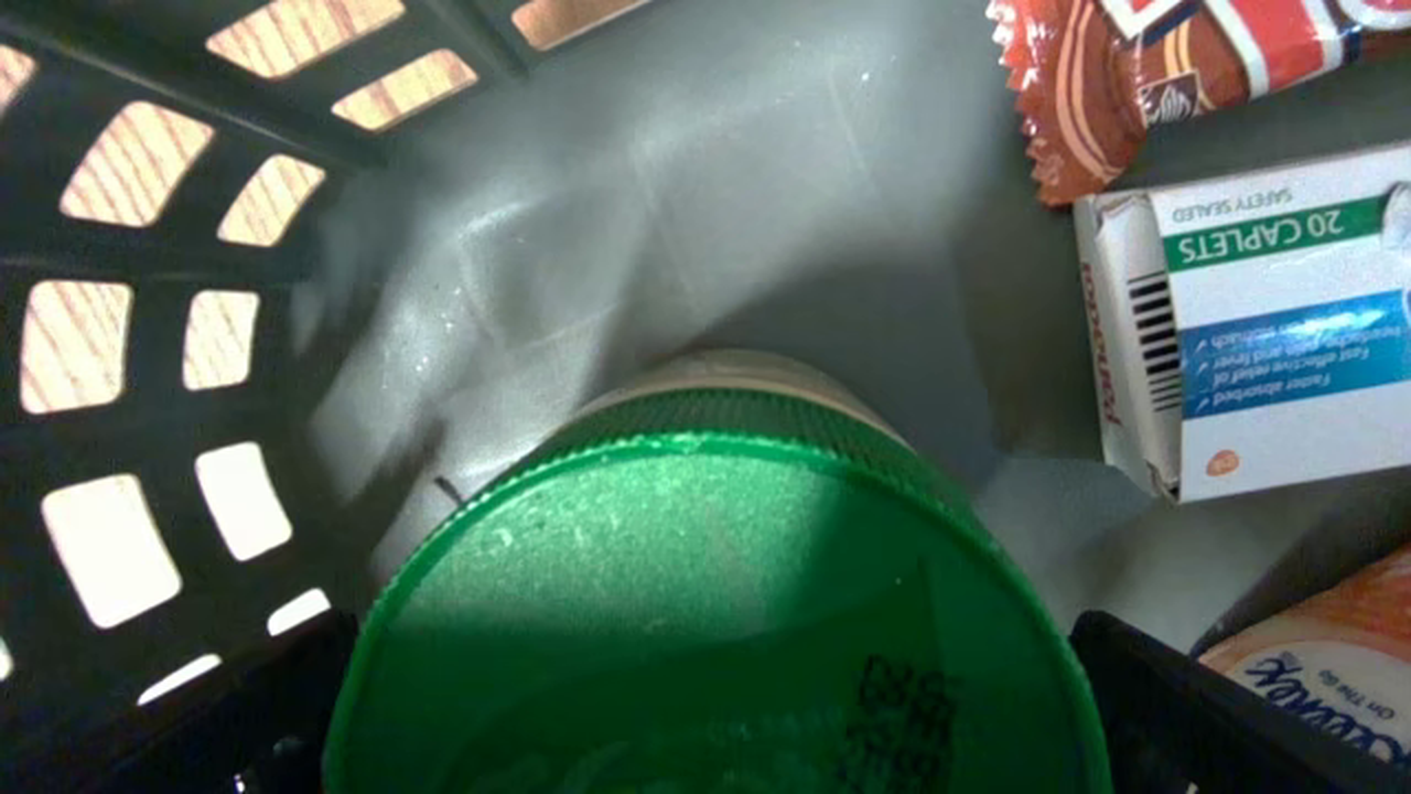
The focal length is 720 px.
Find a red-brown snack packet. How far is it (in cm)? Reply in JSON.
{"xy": [1125, 65], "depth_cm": 11.0}
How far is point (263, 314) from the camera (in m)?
0.125
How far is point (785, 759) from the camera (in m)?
0.060
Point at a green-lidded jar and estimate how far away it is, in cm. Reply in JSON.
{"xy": [717, 609], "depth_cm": 5.9}
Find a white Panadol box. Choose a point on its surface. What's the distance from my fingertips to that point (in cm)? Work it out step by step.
Where the fingertips would meet: at (703, 650), depth ≈ 9.5 cm
White Panadol box: at (1246, 267), depth ≈ 10.5 cm
Ahead = object depth - fingertip depth = 10.5 - 9.5 = 1.0 cm
Right of the fingertips ≈ 8.1 cm
Down from the fingertips ≈ -5.3 cm
Straight-line distance = √(ahead² + right² + down²) = √(1.0² + 8.1² + (-5.3)²) = 9.7 cm
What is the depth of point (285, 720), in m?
0.080
